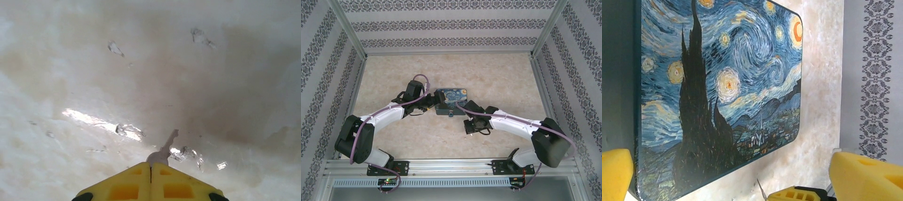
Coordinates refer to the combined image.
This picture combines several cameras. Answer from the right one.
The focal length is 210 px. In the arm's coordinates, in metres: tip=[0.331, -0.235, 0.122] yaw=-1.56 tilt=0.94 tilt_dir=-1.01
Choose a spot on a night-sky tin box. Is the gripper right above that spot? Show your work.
Night-sky tin box: at (723, 77)
Spot straight below the gripper: (685, 145)
Gap right in the image ≈ 0.027 m
Gap up in the image ≈ 0.039 m
Image right, in the arm's axes = (cos(yaw), sin(yaw)) = (cos(-1.56), sin(-1.56)) = (0.011, -1.000)
Image up, in the arm's axes = (-sin(yaw), cos(yaw)) = (1.000, 0.011)
Move = gap right × image right + gap up × image up = 0.027 × (0.011, -1.000) + 0.039 × (1.000, 0.011) = (0.039, -0.027) m
Goal = tip + move = (0.331, -0.235) + (0.039, -0.027) = (0.370, -0.262) m
Length of the move = √(0.039² + (-0.027)²) = 0.047 m
Lined up (within 0.02 m)? 0.047 ≥ 0.02, so no
